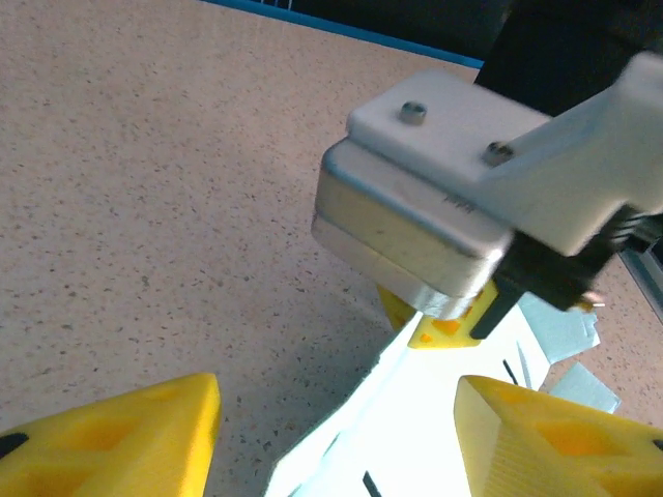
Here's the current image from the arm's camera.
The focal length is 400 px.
The estimated depth of the white bracket near (540, 177) from the camera is 67 mm.
Of the two, the grey metal block near (404, 224) and the surface at (66, 137), the farther is the surface at (66, 137).
The nearer to the camera, of the surface at (488, 126) and the surface at (524, 329), is the surface at (488, 126).
Between the surface at (597, 324) and the surface at (493, 320), the one that comes first in depth is the surface at (493, 320).
